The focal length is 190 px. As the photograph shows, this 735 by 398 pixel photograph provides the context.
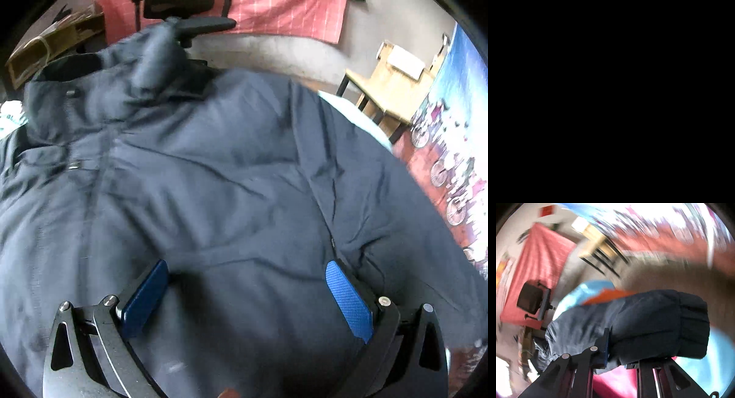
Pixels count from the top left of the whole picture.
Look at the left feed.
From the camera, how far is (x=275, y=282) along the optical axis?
0.097m

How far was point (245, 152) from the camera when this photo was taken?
5.42 inches

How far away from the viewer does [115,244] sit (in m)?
0.089

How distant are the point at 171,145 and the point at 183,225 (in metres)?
0.067

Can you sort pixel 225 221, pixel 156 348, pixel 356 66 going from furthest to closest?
pixel 356 66 > pixel 225 221 > pixel 156 348

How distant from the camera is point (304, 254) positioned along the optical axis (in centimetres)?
10.7

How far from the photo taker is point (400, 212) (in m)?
0.118

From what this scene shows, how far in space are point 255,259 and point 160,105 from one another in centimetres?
14.9

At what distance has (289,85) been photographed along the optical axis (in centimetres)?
16.1

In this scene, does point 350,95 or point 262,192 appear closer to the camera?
point 262,192

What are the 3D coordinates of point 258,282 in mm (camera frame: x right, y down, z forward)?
(8, 42, 96)

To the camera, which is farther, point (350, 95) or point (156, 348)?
point (350, 95)

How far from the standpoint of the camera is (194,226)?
0.352 feet

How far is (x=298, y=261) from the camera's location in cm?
10.4

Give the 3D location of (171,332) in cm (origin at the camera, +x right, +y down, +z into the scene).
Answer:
(-3.8, 6.5, 7.5)

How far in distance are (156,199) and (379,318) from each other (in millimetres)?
137
